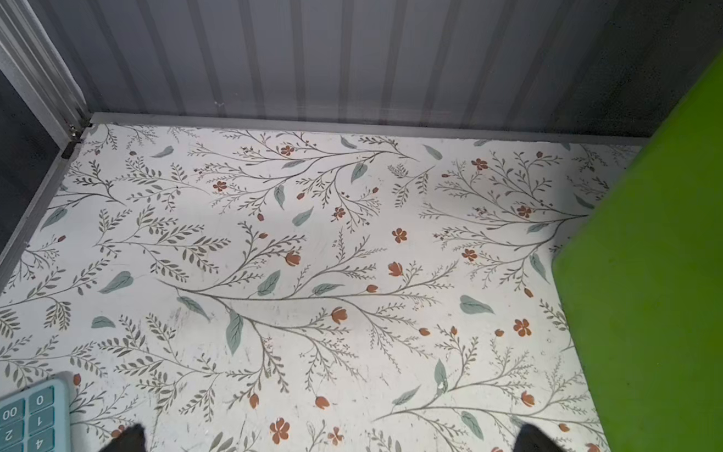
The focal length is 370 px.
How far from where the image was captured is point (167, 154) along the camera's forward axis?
1.439 feet

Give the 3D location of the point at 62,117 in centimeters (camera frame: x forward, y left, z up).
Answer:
(47.2, 40.9, 13.9)

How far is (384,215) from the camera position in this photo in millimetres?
417

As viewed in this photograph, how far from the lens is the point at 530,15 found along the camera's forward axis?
42.0 centimetres

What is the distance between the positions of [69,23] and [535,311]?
58.9cm

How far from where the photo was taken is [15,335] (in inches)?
12.11

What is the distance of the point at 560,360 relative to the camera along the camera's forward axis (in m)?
0.35

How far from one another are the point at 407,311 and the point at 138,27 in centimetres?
42.4

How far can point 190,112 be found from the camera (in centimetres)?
50.8

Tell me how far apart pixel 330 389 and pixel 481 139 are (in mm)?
348

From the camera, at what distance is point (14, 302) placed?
32.3 centimetres

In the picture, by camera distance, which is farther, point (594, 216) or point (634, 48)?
point (634, 48)

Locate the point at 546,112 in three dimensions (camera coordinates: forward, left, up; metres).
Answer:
(0.519, -0.242, 0.140)

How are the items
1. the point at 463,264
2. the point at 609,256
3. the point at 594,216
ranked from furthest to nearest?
1. the point at 463,264
2. the point at 594,216
3. the point at 609,256

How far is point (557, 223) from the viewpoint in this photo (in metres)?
0.43

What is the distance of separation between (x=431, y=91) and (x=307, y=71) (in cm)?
16.1

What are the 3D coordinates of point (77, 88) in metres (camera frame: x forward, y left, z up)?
(0.470, 0.385, 0.174)

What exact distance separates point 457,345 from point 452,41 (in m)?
0.31

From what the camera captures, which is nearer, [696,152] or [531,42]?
[696,152]

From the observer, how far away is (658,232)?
0.27m

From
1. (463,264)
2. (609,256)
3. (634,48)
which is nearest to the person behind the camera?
(609,256)

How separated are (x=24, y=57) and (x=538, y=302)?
24.63 inches

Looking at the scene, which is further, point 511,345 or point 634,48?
point 634,48
